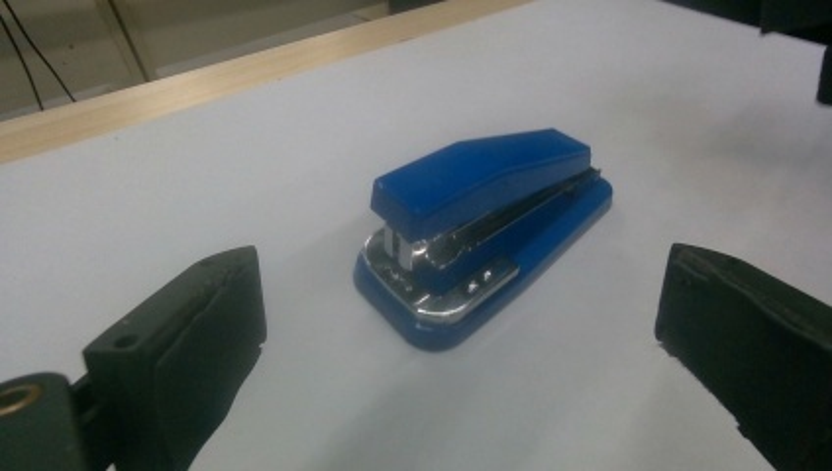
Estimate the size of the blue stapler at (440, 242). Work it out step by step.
Actual span ~ 11.5 cm
Edge pixels: (373, 303), (562, 133)
Span in pixels = sqrt((562 - 373)**2 + (303 - 133)**2) = 254 px
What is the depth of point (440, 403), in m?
0.15
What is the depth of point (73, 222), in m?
0.20
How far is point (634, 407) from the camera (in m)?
0.15
